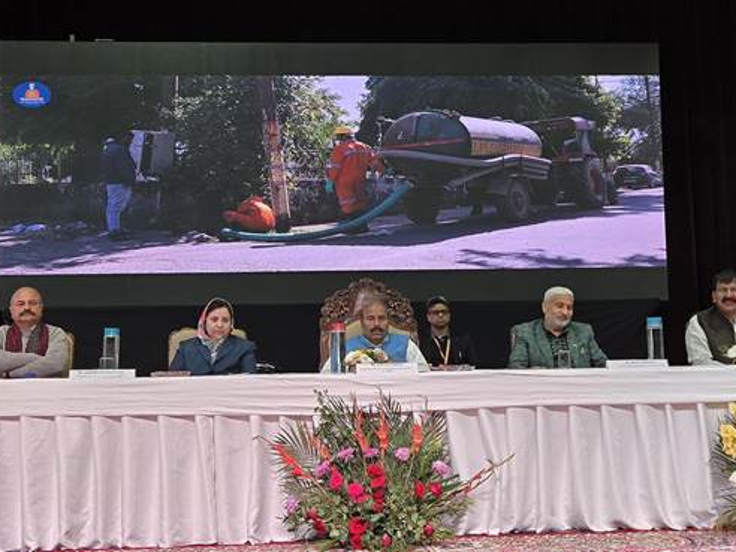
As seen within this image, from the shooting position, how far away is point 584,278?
6631 millimetres

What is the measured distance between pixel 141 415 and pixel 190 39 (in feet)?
13.0

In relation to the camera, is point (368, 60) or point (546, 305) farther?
point (368, 60)

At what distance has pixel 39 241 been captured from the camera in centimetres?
631

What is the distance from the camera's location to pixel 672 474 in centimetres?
366

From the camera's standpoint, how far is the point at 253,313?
6.42 meters

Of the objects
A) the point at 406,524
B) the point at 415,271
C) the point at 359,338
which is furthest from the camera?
the point at 415,271

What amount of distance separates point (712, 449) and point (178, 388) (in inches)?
78.7

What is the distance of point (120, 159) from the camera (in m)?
6.38

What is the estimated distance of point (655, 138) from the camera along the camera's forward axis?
6755 millimetres

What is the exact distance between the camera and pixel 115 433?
11.3 ft

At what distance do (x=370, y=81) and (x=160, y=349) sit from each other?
2291 mm

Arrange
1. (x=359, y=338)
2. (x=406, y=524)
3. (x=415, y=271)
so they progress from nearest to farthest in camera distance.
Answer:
1. (x=406, y=524)
2. (x=359, y=338)
3. (x=415, y=271)

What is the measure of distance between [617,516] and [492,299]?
3019 millimetres

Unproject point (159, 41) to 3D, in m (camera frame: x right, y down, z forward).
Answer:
(-1.45, -1.63, 6.69)

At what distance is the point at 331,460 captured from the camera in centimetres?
328

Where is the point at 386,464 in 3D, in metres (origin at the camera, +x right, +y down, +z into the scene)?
(0.06, 0.64, 3.27)

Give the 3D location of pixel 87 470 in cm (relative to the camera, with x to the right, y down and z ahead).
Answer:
(-100, 69, 344)

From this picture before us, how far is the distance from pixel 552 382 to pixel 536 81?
3.61 metres

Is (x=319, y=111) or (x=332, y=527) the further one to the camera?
(x=319, y=111)

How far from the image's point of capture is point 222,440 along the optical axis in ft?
11.4

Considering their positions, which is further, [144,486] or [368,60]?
[368,60]

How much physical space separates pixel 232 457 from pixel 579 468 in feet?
4.19
